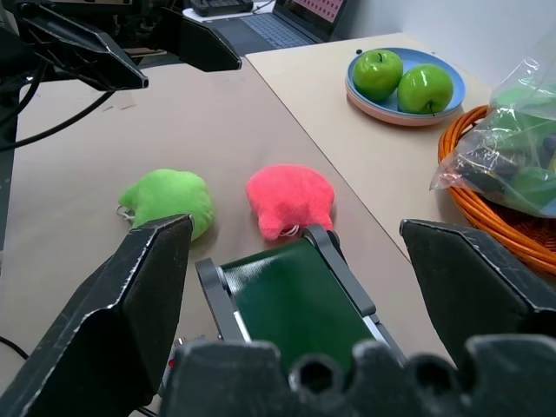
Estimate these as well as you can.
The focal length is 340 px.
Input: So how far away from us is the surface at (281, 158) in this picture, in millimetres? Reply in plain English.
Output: The camera is 468 mm from the surface at (281, 158).
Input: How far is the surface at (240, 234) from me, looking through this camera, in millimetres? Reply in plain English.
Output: I'd say 372 mm.
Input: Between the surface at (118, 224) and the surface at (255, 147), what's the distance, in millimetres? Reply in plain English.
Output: Best guess: 207 mm.
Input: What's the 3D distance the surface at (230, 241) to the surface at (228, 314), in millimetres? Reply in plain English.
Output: Approximately 129 mm.
